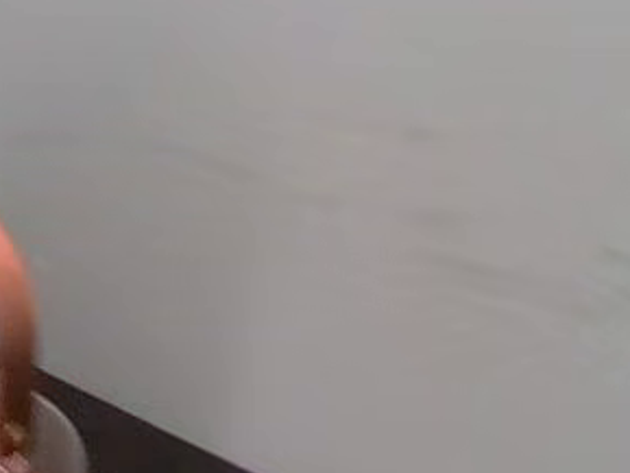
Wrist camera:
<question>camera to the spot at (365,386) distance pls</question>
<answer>Roughly 48.4 cm</answer>
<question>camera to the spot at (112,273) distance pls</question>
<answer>Roughly 58.5 cm</answer>
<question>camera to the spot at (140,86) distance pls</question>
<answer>Roughly 55.4 cm</answer>
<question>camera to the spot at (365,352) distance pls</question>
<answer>Roughly 48.3 cm</answer>
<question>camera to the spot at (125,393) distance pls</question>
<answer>Roughly 59.0 cm</answer>
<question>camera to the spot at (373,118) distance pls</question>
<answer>Roughly 46.7 cm</answer>
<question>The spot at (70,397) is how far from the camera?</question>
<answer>Roughly 59.1 cm</answer>
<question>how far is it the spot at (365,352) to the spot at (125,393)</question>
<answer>Roughly 19.8 cm</answer>
